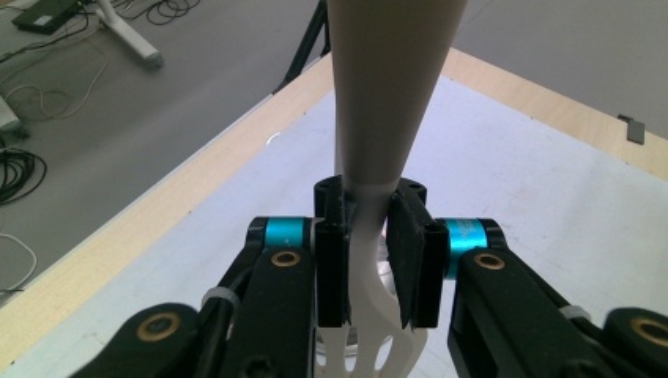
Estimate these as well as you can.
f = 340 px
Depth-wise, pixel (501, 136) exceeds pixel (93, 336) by 0.143 meters.
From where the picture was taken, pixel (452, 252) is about 0.080 meters away.
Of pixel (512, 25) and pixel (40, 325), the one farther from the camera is pixel (512, 25).
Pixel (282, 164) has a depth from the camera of 0.431 meters.
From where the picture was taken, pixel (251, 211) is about 0.394 meters away.
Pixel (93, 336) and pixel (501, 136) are 0.521 meters apart.
